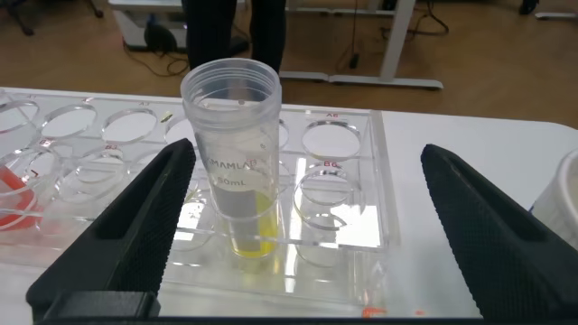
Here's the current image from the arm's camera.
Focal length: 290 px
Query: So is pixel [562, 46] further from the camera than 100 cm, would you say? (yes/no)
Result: Yes
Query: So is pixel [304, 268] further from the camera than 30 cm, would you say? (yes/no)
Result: No
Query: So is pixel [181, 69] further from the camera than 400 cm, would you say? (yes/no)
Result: No
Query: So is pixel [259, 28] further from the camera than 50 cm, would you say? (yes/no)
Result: Yes
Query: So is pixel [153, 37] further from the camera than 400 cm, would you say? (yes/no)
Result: No
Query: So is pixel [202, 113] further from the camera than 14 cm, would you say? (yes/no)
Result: No
